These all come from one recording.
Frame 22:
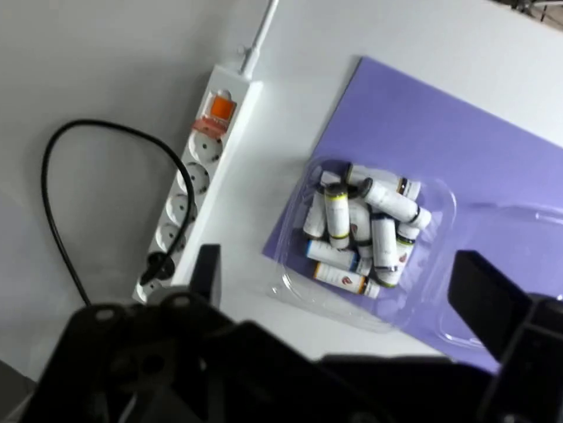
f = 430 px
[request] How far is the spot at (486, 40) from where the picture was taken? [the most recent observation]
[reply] 42.8 centimeters
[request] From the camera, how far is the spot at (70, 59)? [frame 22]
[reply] 53.8 centimeters
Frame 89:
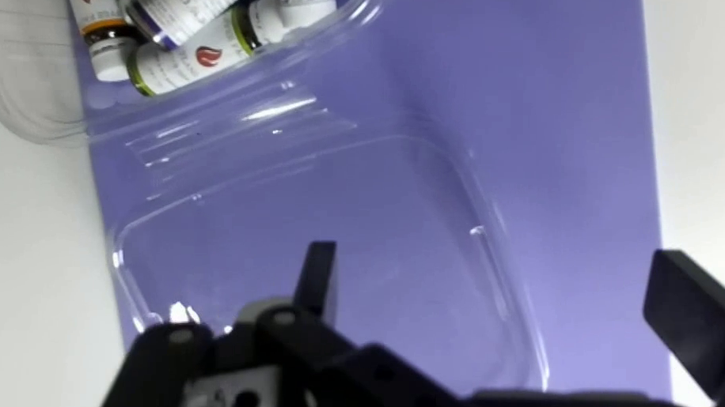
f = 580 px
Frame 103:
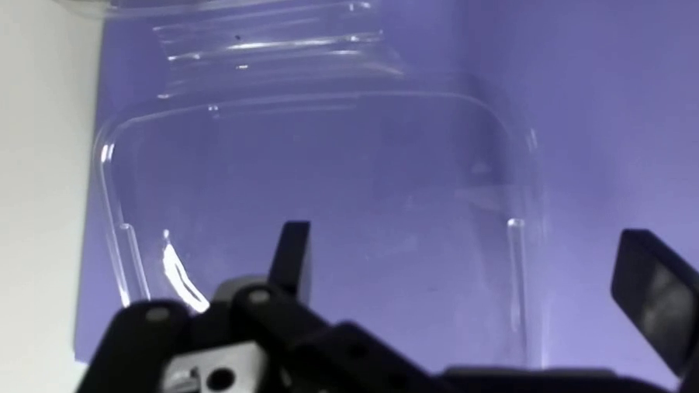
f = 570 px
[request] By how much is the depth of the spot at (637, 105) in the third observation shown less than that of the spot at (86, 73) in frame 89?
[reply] 9.8 centimeters
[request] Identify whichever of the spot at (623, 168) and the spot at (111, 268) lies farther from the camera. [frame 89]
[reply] the spot at (111, 268)
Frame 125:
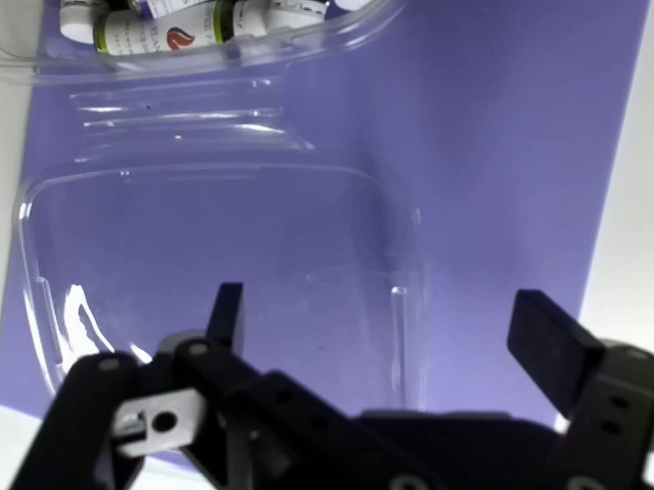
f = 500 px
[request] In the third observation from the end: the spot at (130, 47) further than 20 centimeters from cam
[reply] yes
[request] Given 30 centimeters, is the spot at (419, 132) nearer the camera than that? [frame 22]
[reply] no
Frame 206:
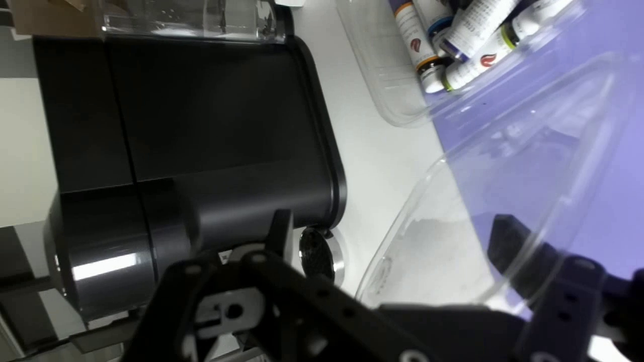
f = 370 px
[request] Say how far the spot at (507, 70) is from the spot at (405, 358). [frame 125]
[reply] 12.2 centimeters
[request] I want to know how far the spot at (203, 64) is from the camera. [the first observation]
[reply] 50.2 centimeters
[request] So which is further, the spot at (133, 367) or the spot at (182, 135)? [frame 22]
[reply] the spot at (182, 135)
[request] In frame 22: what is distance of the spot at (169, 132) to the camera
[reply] 53.7 centimeters
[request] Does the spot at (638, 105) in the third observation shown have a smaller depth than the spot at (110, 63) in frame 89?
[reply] yes
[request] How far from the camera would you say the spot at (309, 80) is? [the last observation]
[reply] 48.4 centimeters
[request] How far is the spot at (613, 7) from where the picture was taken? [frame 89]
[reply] 21.6 centimeters
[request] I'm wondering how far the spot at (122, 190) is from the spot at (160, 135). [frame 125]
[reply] 3.3 centimeters
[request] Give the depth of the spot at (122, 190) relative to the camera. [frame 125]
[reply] 23.6 centimeters
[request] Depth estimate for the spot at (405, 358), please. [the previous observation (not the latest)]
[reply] 21.2 centimeters
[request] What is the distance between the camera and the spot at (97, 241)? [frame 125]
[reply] 24.0 centimeters
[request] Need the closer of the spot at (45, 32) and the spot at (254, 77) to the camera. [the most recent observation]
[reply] the spot at (254, 77)
